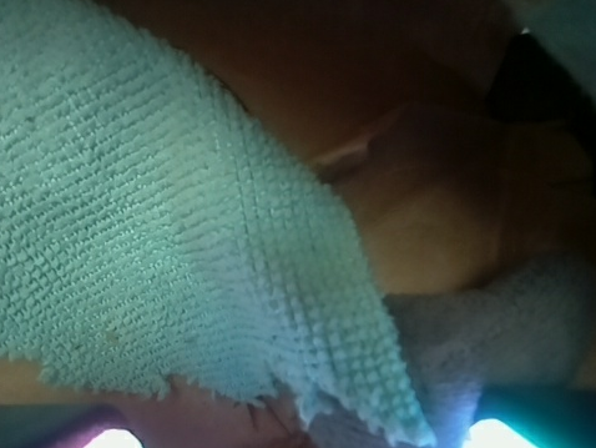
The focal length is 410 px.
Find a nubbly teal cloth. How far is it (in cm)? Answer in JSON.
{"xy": [105, 219], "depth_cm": 7.3}
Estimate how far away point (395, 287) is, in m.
0.095
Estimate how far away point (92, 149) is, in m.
0.068
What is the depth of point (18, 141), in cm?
6.6
